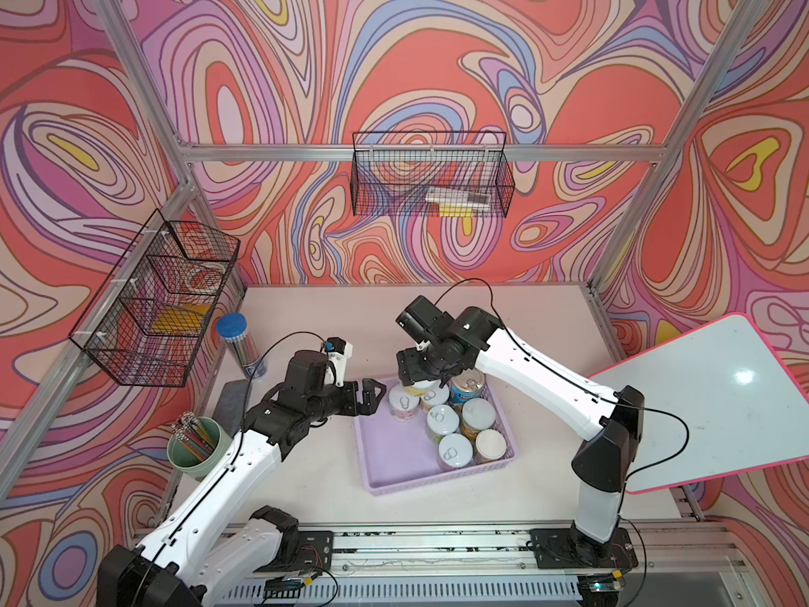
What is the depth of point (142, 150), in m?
0.800
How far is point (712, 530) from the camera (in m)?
0.794
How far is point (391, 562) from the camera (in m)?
0.741
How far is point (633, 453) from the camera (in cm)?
50.5
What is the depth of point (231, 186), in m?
0.992
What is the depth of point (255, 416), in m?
0.553
